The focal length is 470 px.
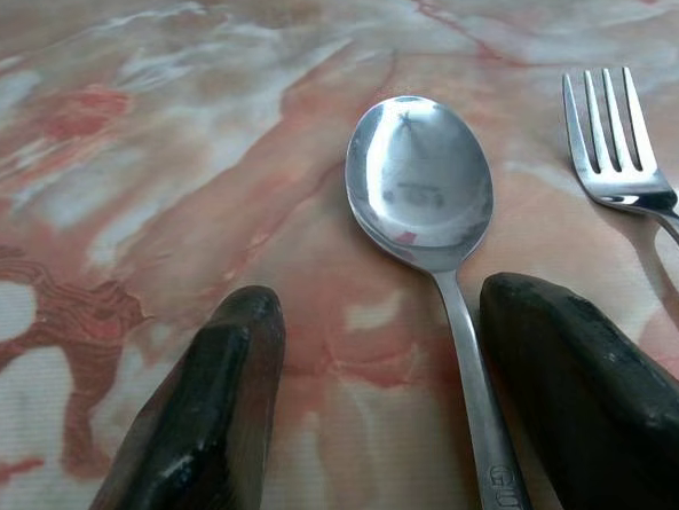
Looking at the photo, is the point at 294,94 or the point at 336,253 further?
the point at 294,94

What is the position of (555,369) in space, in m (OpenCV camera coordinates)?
(0.034, 0.018, 0.075)

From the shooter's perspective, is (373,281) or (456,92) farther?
(456,92)

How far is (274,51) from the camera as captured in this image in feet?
0.714

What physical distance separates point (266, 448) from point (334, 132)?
11.3cm

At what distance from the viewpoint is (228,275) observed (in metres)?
0.125

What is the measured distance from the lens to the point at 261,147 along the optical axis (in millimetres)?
165

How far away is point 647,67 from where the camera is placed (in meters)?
0.178

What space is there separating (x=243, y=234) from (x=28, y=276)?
62 mm

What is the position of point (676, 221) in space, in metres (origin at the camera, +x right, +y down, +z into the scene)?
(0.087, -0.009, 0.120)

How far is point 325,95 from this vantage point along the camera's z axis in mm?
185

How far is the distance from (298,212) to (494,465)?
0.085 m

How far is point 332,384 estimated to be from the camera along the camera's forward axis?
101mm

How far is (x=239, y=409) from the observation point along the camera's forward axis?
0.066m

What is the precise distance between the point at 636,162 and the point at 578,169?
0.66 inches

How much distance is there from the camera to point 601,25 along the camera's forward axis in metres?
0.205

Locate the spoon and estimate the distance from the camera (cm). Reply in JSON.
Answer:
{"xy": [419, 194], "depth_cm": 12.7}
